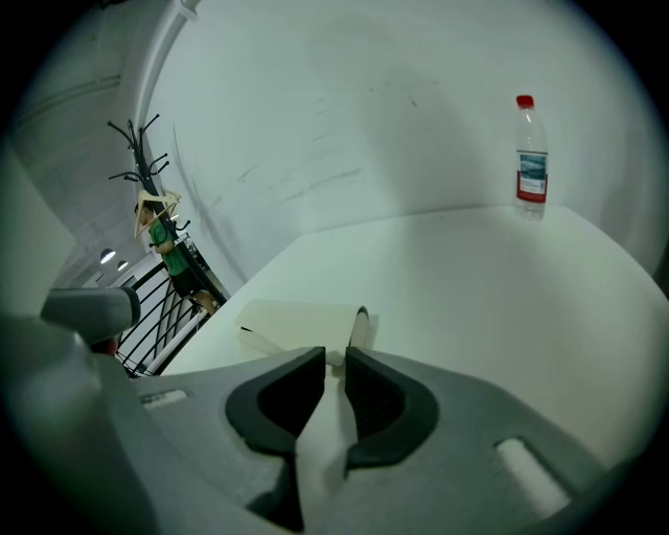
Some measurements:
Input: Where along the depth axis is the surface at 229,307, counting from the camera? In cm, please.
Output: 30.2
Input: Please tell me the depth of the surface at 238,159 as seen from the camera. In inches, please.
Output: 19.0
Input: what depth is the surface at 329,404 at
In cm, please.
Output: 10.7
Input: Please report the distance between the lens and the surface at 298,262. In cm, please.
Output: 37.5
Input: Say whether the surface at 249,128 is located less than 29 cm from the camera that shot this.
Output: No.
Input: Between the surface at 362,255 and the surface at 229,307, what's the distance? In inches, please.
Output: 11.9
